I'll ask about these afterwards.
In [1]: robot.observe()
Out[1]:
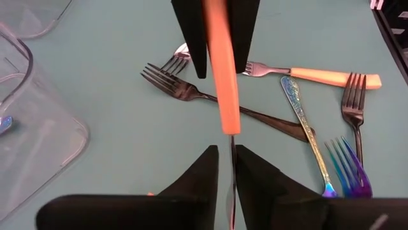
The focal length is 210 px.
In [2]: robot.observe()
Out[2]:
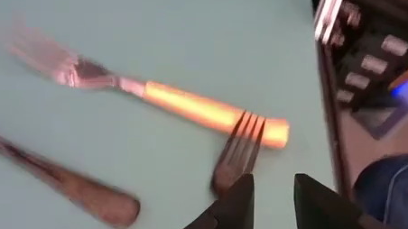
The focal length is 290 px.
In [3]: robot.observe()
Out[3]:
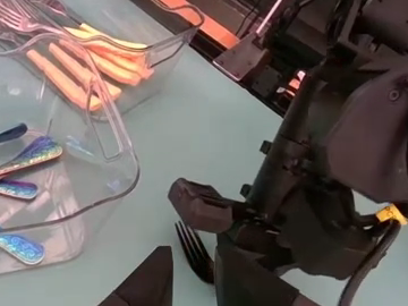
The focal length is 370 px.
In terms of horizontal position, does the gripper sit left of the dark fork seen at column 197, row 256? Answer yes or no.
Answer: yes
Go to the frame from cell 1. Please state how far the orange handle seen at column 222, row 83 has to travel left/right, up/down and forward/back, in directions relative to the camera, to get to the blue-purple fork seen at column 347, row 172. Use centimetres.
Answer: right: 13.6 centimeters, down: 7.2 centimeters, forward: 11.0 centimeters
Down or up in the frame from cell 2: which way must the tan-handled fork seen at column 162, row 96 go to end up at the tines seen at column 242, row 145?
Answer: down
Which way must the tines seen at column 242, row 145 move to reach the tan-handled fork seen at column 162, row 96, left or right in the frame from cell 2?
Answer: left
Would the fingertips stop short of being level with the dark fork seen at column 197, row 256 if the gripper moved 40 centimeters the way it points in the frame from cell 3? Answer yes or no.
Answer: no
